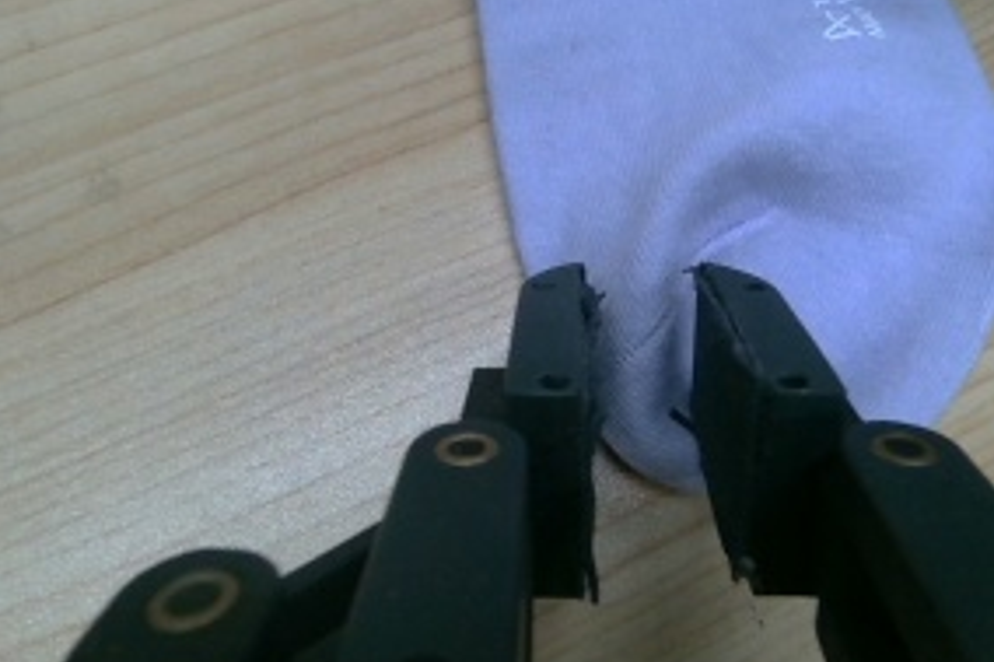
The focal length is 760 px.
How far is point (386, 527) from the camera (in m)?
0.061
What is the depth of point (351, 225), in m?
0.119
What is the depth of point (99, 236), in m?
0.116
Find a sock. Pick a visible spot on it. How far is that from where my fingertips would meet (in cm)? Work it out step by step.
Where the fingertips would meet: pixel (628, 338), depth ≈ 11.4 cm
Sock: pixel (747, 117), depth ≈ 10.4 cm
Forward = object depth − fingertip depth = 10.4 − 11.4 = -1.0 cm
Right of the fingertips ≈ 1.5 cm
Down from the fingertips ≈ -3.1 cm
Distance = √(forward² + right² + down²) = √((-1.0)² + 1.5² + (-3.1)²) = 3.6 cm
